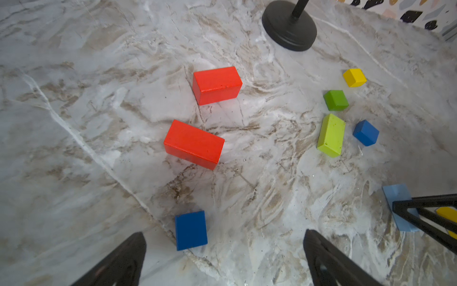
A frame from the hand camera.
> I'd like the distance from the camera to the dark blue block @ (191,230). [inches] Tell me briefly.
6.3 inches or so.
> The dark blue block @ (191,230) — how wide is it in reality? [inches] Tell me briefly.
1.2 inches
